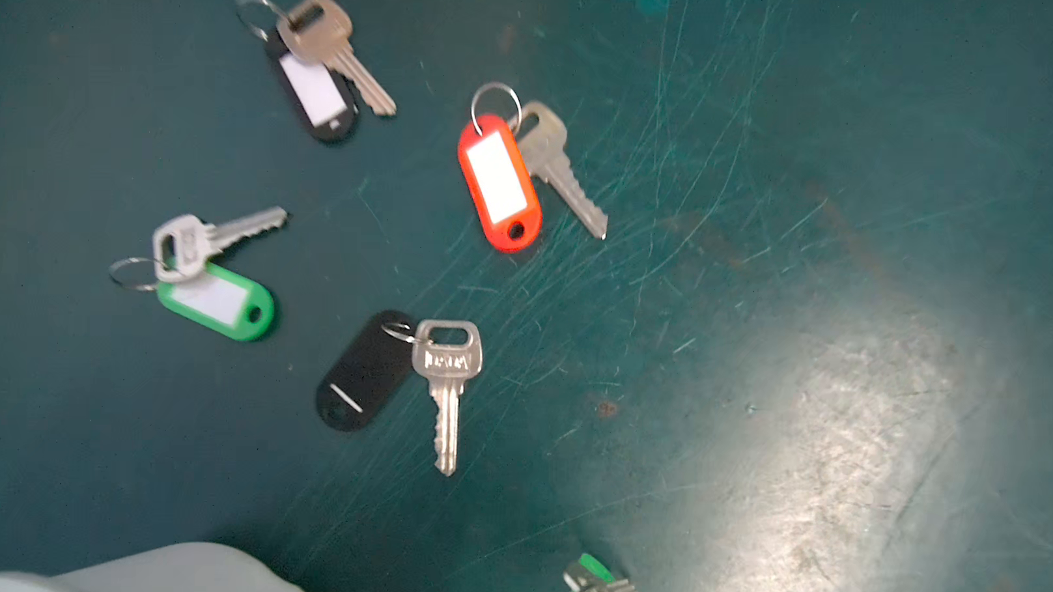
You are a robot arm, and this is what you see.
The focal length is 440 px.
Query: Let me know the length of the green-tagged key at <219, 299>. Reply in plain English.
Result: About 1.5in, I think.
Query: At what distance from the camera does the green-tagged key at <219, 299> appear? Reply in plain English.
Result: Approximately 6.5in.
